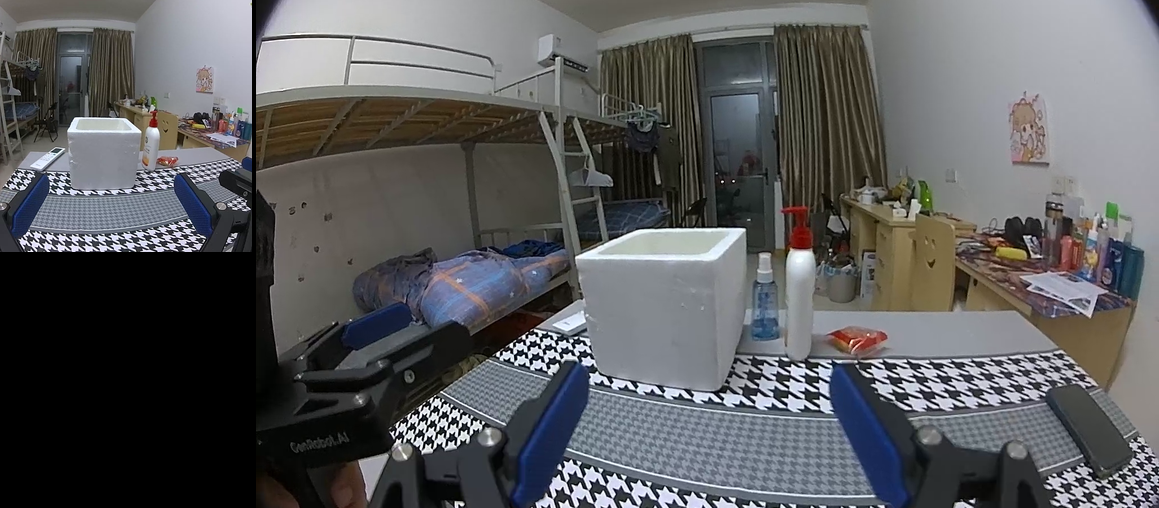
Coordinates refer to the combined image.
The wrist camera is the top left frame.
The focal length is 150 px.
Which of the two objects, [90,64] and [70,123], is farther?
[70,123]

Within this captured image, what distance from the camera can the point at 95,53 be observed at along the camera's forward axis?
11.628ft

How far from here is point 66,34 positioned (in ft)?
11.028

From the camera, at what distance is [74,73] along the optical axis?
3.690 meters

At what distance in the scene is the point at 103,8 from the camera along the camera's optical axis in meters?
2.864

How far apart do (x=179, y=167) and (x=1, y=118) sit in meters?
2.048

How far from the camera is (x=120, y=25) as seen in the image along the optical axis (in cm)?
356.9

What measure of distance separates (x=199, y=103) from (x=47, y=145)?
256.4 cm

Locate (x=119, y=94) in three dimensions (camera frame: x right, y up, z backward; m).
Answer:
(-0.158, 0.826, -3.941)

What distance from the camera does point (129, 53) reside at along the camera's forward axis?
3.787 m

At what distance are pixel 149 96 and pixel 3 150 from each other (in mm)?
2821

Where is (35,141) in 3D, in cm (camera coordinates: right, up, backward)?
(-178.2, -29.9, -260.2)

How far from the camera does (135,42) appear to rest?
369.8 cm

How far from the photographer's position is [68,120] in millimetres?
3899

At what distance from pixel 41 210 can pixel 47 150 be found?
2.328 meters

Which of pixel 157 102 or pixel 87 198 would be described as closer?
pixel 87 198

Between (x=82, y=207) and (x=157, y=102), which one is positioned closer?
(x=82, y=207)

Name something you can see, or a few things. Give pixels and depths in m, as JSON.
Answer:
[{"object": "white foam box", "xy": [104, 153], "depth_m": 0.343}, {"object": "houndstooth tabletop", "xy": [105, 248], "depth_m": 0.192}]
